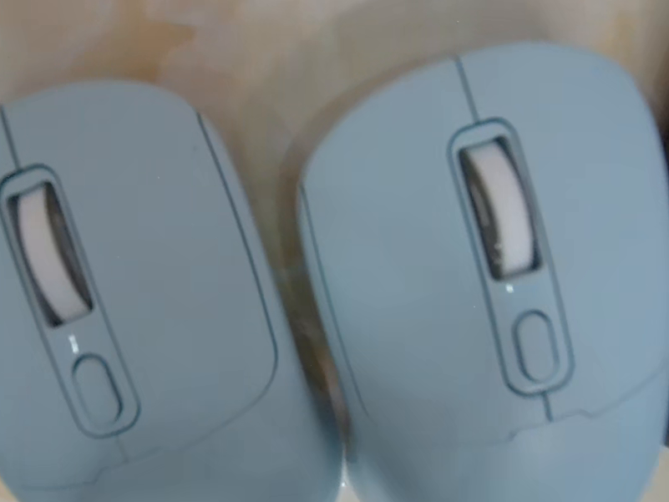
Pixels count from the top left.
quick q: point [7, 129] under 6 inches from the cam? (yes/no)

Yes

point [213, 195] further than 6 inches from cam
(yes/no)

No

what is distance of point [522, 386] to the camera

3.6 inches

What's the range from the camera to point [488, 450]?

3.7 inches

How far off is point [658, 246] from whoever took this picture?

3.8 inches

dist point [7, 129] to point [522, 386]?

3.4 inches

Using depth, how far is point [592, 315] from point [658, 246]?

0.6 inches

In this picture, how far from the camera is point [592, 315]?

3.6 inches

